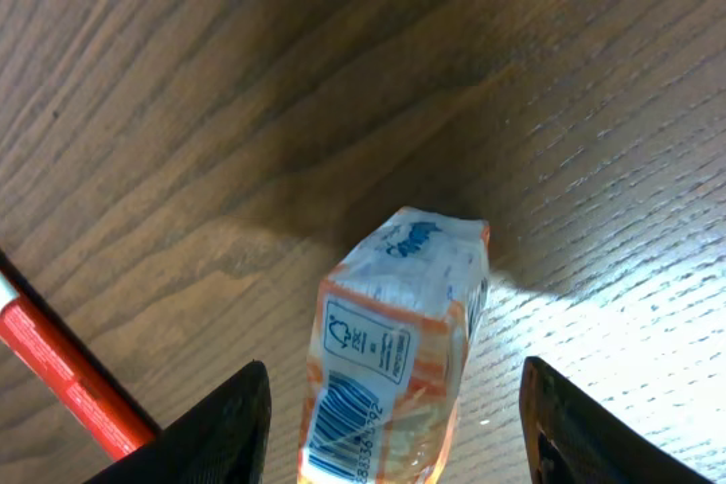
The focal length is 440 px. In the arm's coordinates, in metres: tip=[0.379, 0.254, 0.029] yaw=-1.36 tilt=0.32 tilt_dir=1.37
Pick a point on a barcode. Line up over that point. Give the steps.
Barcode: at (348, 410)
Spot straight below the gripper: (387, 400)
Gap right in the picture ~ -0.002 m
Gap up in the picture ~ 0.008 m, after correcting for the viewing angle (in raw pixels, the point is below the landing spot)
Picture right, in the arm's axes = (cos(yaw), sin(yaw)) = (cos(-1.36), sin(-1.36)) = (0.209, -0.978)
Picture up, in the arm's axes = (-sin(yaw), cos(yaw)) = (0.978, 0.209)
Move = gap right * picture right + gap up * picture up = -0.002 * (0.209, -0.978) + 0.008 * (0.978, 0.209) = (0.007, 0.004) m
Target = tip + move = (0.379, 0.254) + (0.007, 0.004) = (0.386, 0.258) m
Distance to move = sqrt(0.007**2 + 0.004**2) = 0.008 m
Lined up already (within 0.02 m)? 0.008 < 0.02, so yes
